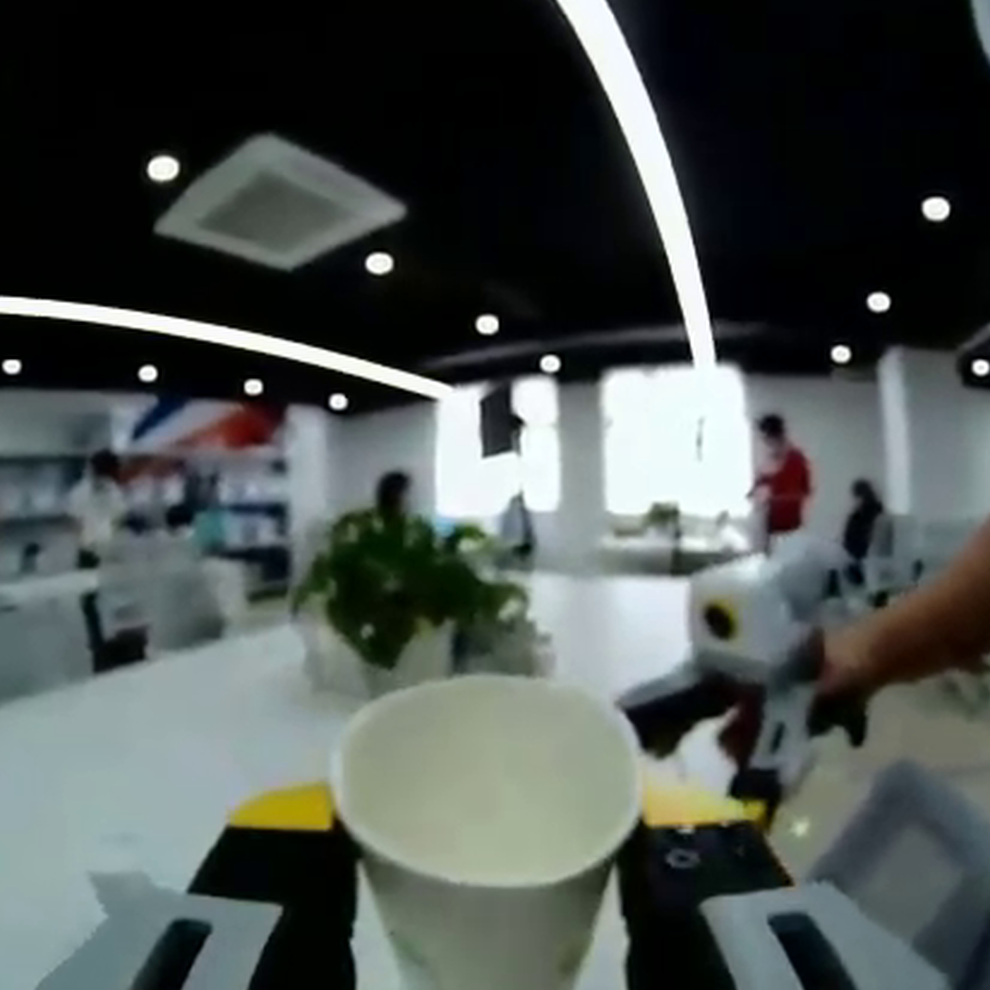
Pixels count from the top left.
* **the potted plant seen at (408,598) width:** 0.29 metres
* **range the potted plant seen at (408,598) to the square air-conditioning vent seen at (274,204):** 2.07 metres
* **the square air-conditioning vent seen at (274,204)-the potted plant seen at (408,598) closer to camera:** the potted plant
